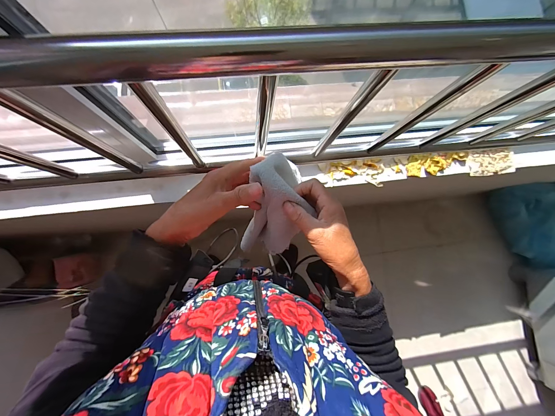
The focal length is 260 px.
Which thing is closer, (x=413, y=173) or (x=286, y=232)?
(x=286, y=232)

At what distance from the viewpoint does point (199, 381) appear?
0.197 m

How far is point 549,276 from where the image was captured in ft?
4.320

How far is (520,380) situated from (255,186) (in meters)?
1.984

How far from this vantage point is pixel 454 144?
0.629 metres

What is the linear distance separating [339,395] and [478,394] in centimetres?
174.2

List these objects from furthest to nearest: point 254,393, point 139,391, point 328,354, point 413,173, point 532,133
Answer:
point 413,173 → point 532,133 → point 328,354 → point 254,393 → point 139,391

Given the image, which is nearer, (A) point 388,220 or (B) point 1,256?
(B) point 1,256

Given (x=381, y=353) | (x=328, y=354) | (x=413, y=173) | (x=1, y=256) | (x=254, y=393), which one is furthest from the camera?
(x=1, y=256)

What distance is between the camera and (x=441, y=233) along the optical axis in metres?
1.357

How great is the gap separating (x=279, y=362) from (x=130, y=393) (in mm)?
107

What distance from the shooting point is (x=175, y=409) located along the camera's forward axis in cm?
17.7

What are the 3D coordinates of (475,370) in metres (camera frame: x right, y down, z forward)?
(1.050, 0.862, 1.369)

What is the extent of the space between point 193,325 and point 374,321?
8.73 inches

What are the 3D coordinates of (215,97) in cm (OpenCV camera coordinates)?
(-13.9, -24.8, 58.0)

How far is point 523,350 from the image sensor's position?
1387mm

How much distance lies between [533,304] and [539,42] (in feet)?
5.362

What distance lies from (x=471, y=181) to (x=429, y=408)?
113.8cm

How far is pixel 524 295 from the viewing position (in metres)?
1.360

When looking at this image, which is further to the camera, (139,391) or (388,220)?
(388,220)

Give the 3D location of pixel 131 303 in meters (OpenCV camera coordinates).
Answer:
(-0.167, 0.110, 0.295)

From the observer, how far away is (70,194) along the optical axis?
0.670 metres

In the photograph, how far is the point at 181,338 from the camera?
0.769ft
